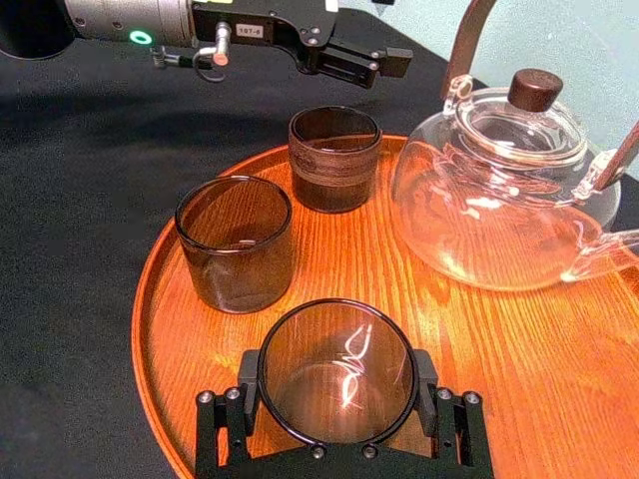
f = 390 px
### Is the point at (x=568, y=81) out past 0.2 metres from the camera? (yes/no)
yes

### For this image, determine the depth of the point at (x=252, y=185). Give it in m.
It's about 0.256 metres away.

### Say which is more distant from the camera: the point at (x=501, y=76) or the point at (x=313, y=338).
The point at (x=501, y=76), it's more distant.

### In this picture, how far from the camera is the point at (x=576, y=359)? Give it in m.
Maybe 0.232 metres.

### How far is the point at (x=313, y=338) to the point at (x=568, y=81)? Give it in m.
Approximately 0.418 metres.

